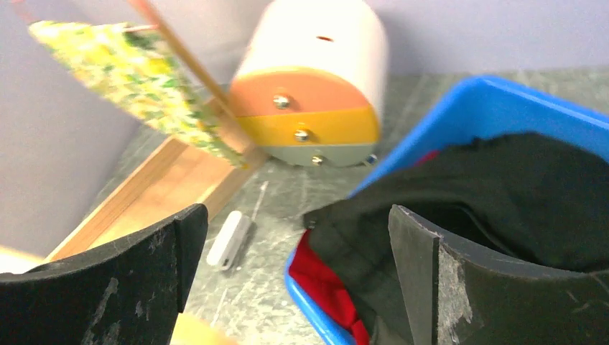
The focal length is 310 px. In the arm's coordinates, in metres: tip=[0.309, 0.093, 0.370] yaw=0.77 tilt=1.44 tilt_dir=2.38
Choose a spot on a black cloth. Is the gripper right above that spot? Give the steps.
Black cloth: at (513, 190)
Going straight down, the gripper lands at: (369, 289)
Offset right in the picture ≈ 0.140 m
Offset up in the picture ≈ 0.069 m
Picture right, in the arm's axes = (cos(yaw), sin(yaw)) = (cos(0.77), sin(0.77)) = (0.718, 0.696)
Picture up, in the arm's axes = (-sin(yaw), cos(yaw)) = (-0.696, 0.718)
Move = offset right × picture right + offset up × picture up = 0.140 × (0.718, 0.696) + 0.069 × (-0.696, 0.718) = (0.052, 0.147) m
New position = tip + move = (0.309, 0.093) + (0.052, 0.147) = (0.361, 0.240) m
Length of the move = √(0.052² + 0.147²) = 0.156 m
Lined up (within 0.02 m)? 0.156 ≥ 0.02, so no
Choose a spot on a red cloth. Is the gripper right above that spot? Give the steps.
Red cloth: at (316, 278)
Going straight down, the gripper lands at: (369, 289)
Offset right in the picture ≈ -0.068 m
Offset up in the picture ≈ 0.025 m
Picture right, in the arm's axes = (cos(yaw), sin(yaw)) = (cos(0.77), sin(0.77)) = (0.718, 0.696)
Picture up, in the arm's axes = (-sin(yaw), cos(yaw)) = (-0.696, 0.718)
Move = offset right × picture right + offset up × picture up = -0.068 × (0.718, 0.696) + 0.025 × (-0.696, 0.718) = (-0.066, -0.029) m
New position = tip + move = (0.309, 0.093) + (-0.066, -0.029) = (0.243, 0.064) m
Length of the move = √((-0.066)² + (-0.029)²) = 0.072 m
Lined up (within 0.02 m)? 0.072 ≥ 0.02, so no
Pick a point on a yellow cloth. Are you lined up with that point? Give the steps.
Yellow cloth: at (123, 62)
Going straight down, the gripper lands at: (369, 289)
Offset right in the picture ≈ -0.254 m
Offset up in the picture ≈ 0.256 m
Picture right, in the arm's axes = (cos(yaw), sin(yaw)) = (cos(0.77), sin(0.77)) = (0.718, 0.696)
Picture up, in the arm's axes = (-sin(yaw), cos(yaw)) = (-0.696, 0.718)
Move = offset right × picture right + offset up × picture up = -0.254 × (0.718, 0.696) + 0.256 × (-0.696, 0.718) = (-0.361, 0.007) m
New position = tip + move = (0.309, 0.093) + (-0.361, 0.007) = (-0.052, 0.100) m
Length of the move = √((-0.361)² + 0.007²) = 0.361 m
Lined up (within 0.02 m)? 0.361 ≥ 0.02, so no
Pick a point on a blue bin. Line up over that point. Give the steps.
Blue bin: at (489, 108)
Going straight down, the gripper lands at: (369, 289)
Offset right in the picture ≈ 0.182 m
Offset up in the picture ≈ 0.248 m
Picture right, in the arm's axes = (cos(yaw), sin(yaw)) = (cos(0.77), sin(0.77)) = (0.718, 0.696)
Picture up, in the arm's axes = (-sin(yaw), cos(yaw)) = (-0.696, 0.718)
Move = offset right × picture right + offset up × picture up = 0.182 × (0.718, 0.696) + 0.248 × (-0.696, 0.718) = (-0.042, 0.305) m
New position = tip + move = (0.309, 0.093) + (-0.042, 0.305) = (0.267, 0.398) m
Length of the move = √((-0.042)² + 0.305²) = 0.308 m
Lined up already (within 0.02 m)? 0.308 ≥ 0.02, so no
